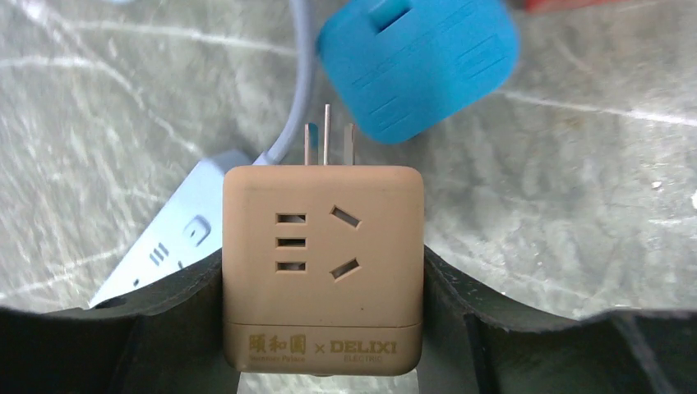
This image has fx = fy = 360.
Question: what is distance between pixel (x=40, y=121) and the blue socket cube seen at (x=419, y=66)
Answer: The actual distance between pixel (x=40, y=121) and the blue socket cube seen at (x=419, y=66) is close to 25.0 cm.

Question: Checking: how far is the tan cube plug seen at (x=362, y=188) from my camera right now?
Answer: Along the camera's viewing axis, the tan cube plug seen at (x=362, y=188) is 9.4 cm out.

Question: I'm trying to tell which is farther from the camera, pixel (x=631, y=250) or pixel (x=40, y=121).
Answer: Of pixel (x=631, y=250) and pixel (x=40, y=121), the one with the larger depth is pixel (x=40, y=121).

Question: What's the z-distance of pixel (x=390, y=367) from the camera?
Answer: From the viewpoint of this photo, pixel (x=390, y=367) is 9.4 cm away.

Question: Find the depth of the blue socket cube seen at (x=419, y=66).
Answer: The camera is separated from the blue socket cube seen at (x=419, y=66) by 12.9 cm.

Question: Work out how far pixel (x=608, y=159) is from the tan cube plug seen at (x=362, y=188).
Answer: The straight-line distance between pixel (x=608, y=159) and the tan cube plug seen at (x=362, y=188) is 10.5 cm.

